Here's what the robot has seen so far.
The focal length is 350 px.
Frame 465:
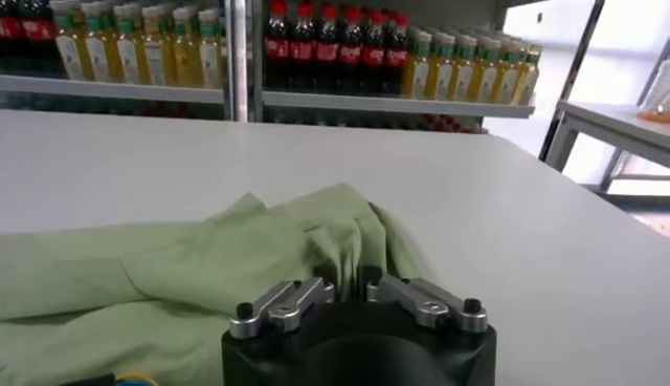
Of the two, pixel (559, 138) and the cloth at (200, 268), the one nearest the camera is the cloth at (200, 268).
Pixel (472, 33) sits 117 centimeters from the camera.
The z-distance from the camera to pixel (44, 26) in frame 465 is 90 centimeters.
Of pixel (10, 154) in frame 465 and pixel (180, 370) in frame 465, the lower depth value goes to pixel (180, 370) in frame 465.
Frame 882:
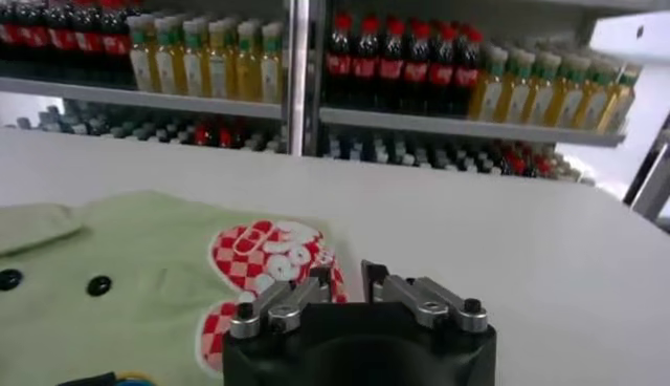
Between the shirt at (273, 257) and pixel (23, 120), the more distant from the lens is pixel (23, 120).
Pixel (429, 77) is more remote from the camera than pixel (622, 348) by 72 centimeters.
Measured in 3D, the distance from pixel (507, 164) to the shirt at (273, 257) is 101 centimeters.
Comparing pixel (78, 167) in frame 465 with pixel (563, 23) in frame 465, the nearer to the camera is pixel (78, 167) in frame 465.
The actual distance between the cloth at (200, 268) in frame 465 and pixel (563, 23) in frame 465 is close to 190 centimeters.
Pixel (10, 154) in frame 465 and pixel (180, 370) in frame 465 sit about 34 centimeters from each other.
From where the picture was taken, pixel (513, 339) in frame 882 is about 24 centimeters away.
